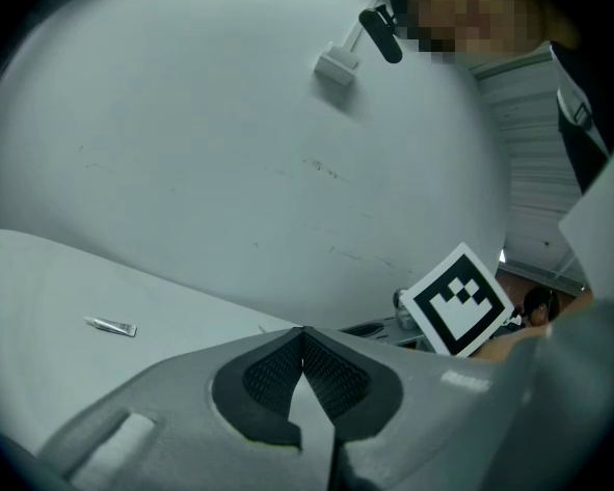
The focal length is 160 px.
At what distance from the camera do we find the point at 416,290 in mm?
94

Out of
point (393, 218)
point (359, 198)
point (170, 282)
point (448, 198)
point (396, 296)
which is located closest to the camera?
point (396, 296)

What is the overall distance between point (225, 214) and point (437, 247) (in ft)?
2.147

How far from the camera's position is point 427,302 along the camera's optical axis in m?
0.087

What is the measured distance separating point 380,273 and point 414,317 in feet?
1.114

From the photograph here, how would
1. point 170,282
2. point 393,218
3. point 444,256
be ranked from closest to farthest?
point 170,282 < point 393,218 < point 444,256

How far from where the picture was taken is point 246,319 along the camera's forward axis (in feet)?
0.818

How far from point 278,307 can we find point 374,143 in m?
0.440

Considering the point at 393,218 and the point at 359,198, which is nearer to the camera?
the point at 359,198

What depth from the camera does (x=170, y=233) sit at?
0.236m

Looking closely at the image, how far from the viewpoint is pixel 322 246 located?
1.088 feet

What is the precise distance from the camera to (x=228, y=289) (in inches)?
11.24

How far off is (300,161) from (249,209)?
0.134 m

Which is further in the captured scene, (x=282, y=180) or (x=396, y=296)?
(x=282, y=180)

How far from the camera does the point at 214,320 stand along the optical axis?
0.702ft

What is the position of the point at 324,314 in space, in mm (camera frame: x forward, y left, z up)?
(366, -44, -170)

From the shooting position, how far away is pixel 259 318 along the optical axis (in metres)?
0.267

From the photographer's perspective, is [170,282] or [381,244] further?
[381,244]

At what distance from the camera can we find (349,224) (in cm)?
34.1

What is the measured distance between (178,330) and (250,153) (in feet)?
1.013

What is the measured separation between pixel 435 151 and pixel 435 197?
0.158 metres

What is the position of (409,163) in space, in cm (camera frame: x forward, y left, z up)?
(36.2, -28.2, 22.9)

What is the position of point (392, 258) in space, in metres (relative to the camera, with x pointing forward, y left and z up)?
(0.403, -0.236, -0.036)
